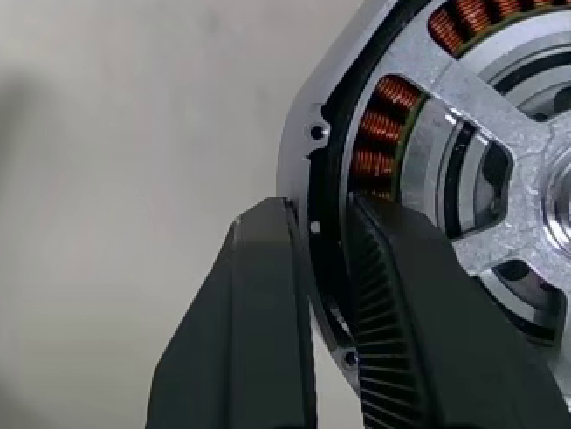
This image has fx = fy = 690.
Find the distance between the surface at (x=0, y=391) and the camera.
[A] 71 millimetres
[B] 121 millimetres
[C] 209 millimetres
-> [C] 209 millimetres
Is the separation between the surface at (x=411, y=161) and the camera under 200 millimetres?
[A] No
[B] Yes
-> [B] Yes
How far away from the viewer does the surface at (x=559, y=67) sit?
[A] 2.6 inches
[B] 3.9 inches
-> [B] 3.9 inches
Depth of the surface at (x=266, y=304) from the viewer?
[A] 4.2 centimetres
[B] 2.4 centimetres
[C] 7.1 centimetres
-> [C] 7.1 centimetres
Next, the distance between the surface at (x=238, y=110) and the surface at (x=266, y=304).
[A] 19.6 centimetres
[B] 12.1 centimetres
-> [B] 12.1 centimetres
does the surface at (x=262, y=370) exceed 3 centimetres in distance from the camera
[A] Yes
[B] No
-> [A] Yes
